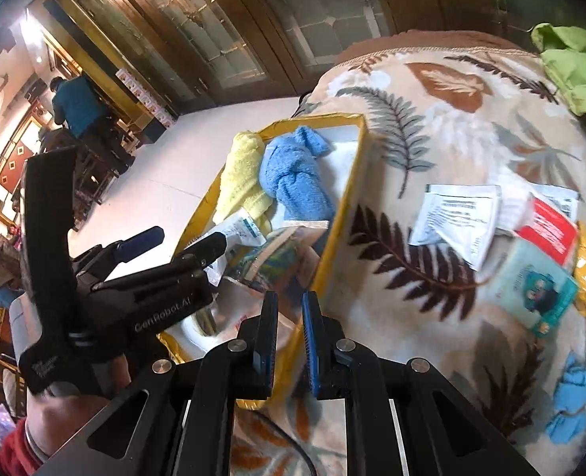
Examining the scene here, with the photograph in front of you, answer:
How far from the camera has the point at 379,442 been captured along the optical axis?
0.04 m

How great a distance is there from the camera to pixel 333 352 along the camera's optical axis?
76 mm

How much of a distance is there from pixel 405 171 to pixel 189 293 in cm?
23.0

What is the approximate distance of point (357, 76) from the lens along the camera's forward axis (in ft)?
1.12

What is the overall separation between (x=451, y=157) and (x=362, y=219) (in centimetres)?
12.4

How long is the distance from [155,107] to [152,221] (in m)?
1.48

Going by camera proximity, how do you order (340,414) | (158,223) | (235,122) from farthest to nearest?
(235,122), (158,223), (340,414)

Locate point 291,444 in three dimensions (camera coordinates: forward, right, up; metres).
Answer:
(0.159, -0.001, -0.182)

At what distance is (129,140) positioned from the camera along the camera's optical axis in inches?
90.92

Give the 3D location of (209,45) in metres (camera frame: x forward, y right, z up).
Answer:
(1.140, -0.525, 1.242)

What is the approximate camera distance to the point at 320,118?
0.850 ft

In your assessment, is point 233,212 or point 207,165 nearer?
point 233,212

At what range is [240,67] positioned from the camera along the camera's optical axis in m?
1.25

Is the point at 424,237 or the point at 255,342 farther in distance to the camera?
the point at 424,237

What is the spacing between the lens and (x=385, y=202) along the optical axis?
229 mm

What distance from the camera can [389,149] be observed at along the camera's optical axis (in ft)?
0.83

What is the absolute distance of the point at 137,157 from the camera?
219.7cm

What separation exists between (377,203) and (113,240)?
1924mm

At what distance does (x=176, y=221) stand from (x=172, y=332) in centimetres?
102.7

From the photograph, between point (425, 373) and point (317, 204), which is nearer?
point (425, 373)

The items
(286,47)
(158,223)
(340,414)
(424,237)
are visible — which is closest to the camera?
(340,414)

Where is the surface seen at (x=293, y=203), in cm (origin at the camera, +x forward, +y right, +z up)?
(23.0, 0.1, 3.3)

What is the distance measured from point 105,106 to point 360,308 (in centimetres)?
295.3
